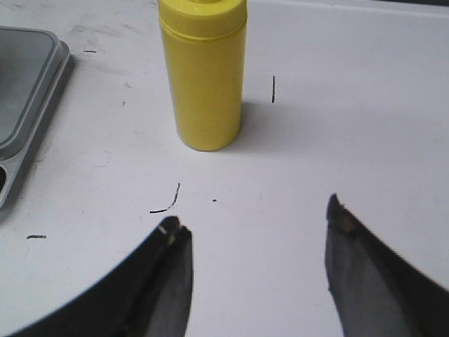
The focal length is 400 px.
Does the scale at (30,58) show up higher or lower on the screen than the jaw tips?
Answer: Higher.
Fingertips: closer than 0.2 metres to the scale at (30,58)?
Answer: No.
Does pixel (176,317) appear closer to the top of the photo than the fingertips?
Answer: No.
